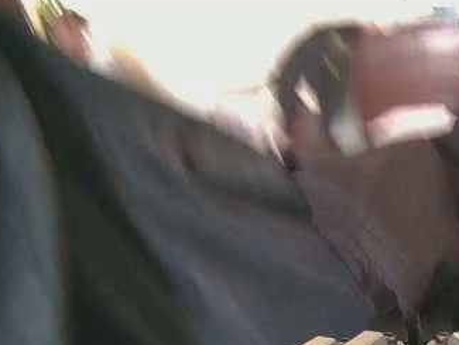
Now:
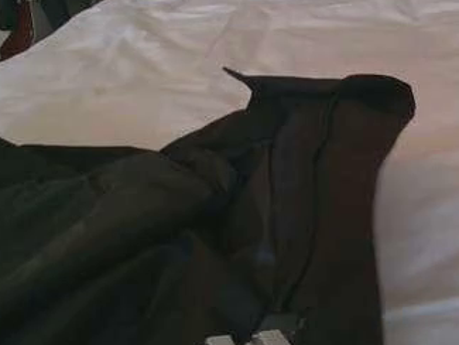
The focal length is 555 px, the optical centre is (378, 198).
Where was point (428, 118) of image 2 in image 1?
out of view
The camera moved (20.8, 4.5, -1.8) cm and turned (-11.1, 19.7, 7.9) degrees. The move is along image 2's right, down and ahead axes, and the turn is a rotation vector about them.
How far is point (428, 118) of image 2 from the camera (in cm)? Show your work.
In image 1: out of view, so can't triangulate
Depth ≈ 56.7 cm
